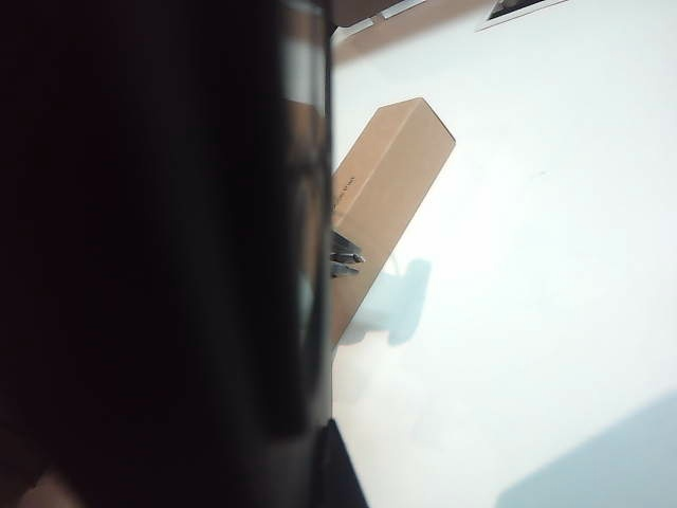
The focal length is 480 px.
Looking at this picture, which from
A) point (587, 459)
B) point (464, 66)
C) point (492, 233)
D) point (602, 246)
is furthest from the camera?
point (464, 66)

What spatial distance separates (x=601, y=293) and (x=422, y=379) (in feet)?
0.434

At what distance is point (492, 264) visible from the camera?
0.375 meters

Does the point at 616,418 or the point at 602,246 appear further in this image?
the point at 602,246

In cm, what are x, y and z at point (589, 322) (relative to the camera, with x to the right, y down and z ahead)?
(15.0, 4.3, 29.5)

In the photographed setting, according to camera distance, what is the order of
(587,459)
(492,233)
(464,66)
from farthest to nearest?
(464,66) > (492,233) > (587,459)

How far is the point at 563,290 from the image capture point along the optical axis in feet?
1.053

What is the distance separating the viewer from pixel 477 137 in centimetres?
49.3

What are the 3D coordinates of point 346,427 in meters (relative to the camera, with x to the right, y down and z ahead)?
(0.001, 0.134, 0.369)

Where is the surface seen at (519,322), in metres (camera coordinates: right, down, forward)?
(0.119, 0.047, 0.327)

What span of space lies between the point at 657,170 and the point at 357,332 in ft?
0.850

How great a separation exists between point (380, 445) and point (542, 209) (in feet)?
0.710

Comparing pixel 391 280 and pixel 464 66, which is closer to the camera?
pixel 391 280

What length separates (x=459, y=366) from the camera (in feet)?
1.104

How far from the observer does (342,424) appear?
0.373m

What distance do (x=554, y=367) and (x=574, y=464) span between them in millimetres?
57

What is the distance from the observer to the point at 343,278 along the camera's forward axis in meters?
0.438

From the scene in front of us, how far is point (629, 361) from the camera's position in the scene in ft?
0.876

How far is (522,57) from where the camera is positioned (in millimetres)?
531

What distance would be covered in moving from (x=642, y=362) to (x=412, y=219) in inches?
10.03

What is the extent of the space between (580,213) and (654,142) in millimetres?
72

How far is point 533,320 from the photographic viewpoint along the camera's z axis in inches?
12.65
